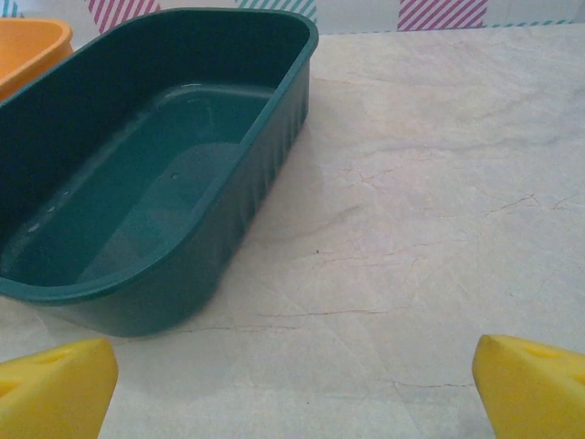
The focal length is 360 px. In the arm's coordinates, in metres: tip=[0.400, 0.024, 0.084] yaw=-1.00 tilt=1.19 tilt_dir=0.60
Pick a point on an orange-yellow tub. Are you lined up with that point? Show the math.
Orange-yellow tub: at (33, 45)
Going straight down, the gripper lands at: (308, 424)
Error right in the image ≈ -0.219 m
Error up in the image ≈ 0.276 m
Image right, in the arm's axes = (cos(yaw), sin(yaw)) = (cos(-1.00), sin(-1.00)) = (0.540, -0.841)
Image up, in the arm's axes = (-sin(yaw), cos(yaw)) = (0.841, 0.540)
Move = error right × image right + error up × image up = -0.219 × (0.540, -0.841) + 0.276 × (0.841, 0.540) = (0.114, 0.333) m
Goal = tip + move = (0.400, 0.024) + (0.114, 0.333) = (0.514, 0.357) m
Length of the move = √(0.114² + 0.333²) = 0.352 m
Lined up (within 0.02 m)? 0.352 ≥ 0.02, so no
